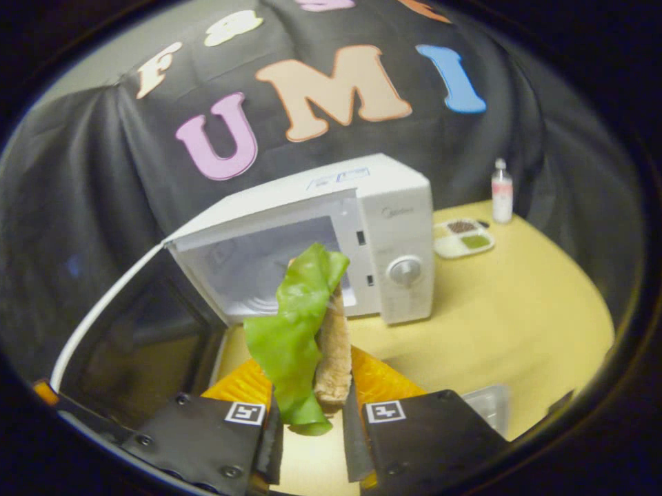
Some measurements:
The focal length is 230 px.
<question>Estimate how far from the lens point (467, 339) is. Use m. A rough figure will do.</question>
<answer>Point (467, 339) sits about 0.27 m away.</answer>
<question>Depth estimate for point (426, 310), please. Use m. A rough figure will do.</question>
<answer>0.32 m, roughly.</answer>
<question>Compare the depth of the open white microwave oven @ (350, 241) and the green-lettuce toast sandwich @ (310, 331); which is closer to the camera?</question>
<answer>Closer: the green-lettuce toast sandwich</answer>
<question>What's the depth of point (147, 198) in this frame, in m? A rough figure will do.</question>
<answer>Point (147, 198) sits about 0.61 m away.</answer>
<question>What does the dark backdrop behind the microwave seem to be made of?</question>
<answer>It seems to be made of black cloth.</answer>
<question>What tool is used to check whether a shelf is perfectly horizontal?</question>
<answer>A spirit level</answer>
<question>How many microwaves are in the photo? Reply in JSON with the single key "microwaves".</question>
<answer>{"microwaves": 1}</answer>
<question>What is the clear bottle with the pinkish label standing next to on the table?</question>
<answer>It is standing next to a white divided tray holding small portions of food.</answer>
